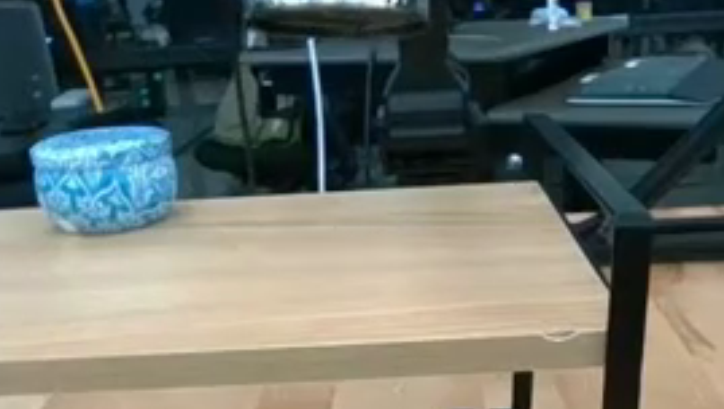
1. Give me the range from the camera to the surface at (641,157). Answer in cm.
112.2 cm.
2. distance from the surface at (141,141) to the surface at (574,55) in cm?
111.4 cm.
3. Please determine how far apart the surface at (614,265) and the surface at (577,71) are. Answer in cm.
123.7 cm.
4. Please compute the straight-line distance between the surface at (641,157) and the surface at (138,351). Answer in cm.
97.2 cm.
5. Quick one: the surface at (138,351) or the surface at (577,71), which is farther out from the camera?
The surface at (577,71).
6. Can you tell if the surface at (14,98) is more than 200 cm away from the camera? Yes or no?
Yes.
7. Tell me: the surface at (141,141) or the surface at (614,265), which is nearer the camera?
The surface at (614,265).
